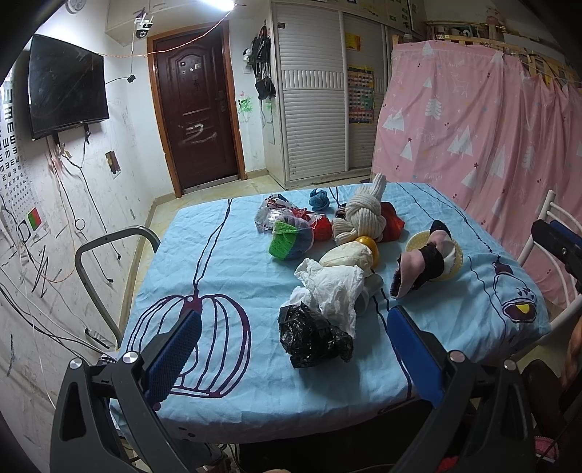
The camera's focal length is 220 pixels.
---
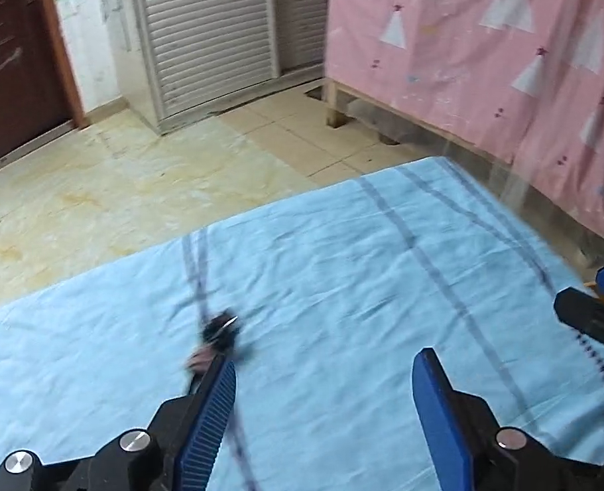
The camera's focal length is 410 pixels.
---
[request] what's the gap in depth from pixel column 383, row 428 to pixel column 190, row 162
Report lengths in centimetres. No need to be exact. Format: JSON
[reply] {"result_cm": 159}
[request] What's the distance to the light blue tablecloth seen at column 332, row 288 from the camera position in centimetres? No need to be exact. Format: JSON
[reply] {"result_cm": 29}
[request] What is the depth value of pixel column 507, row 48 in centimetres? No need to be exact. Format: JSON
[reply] {"result_cm": 112}
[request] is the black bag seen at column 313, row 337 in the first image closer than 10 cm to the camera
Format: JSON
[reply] {"result": false}
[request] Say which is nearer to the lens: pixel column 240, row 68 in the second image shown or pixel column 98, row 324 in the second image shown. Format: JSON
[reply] {"result": "pixel column 98, row 324 in the second image shown"}
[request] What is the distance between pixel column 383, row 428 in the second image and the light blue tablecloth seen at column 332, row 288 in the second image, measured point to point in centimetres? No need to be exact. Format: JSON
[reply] {"result_cm": 11}
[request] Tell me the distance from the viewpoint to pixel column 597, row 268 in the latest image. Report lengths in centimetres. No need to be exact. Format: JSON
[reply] {"result_cm": 118}
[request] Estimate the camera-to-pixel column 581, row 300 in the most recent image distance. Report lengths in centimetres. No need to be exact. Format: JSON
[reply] {"result_cm": 16}
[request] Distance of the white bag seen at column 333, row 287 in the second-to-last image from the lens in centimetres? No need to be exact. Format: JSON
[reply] {"result_cm": 18}
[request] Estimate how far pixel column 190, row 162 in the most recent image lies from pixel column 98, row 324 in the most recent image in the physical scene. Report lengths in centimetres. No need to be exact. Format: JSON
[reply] {"result_cm": 163}
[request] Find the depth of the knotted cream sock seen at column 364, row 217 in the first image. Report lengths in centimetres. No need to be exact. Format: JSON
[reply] {"result_cm": 26}
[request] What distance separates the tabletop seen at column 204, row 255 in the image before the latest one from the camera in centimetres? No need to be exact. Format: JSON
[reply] {"result_cm": 30}
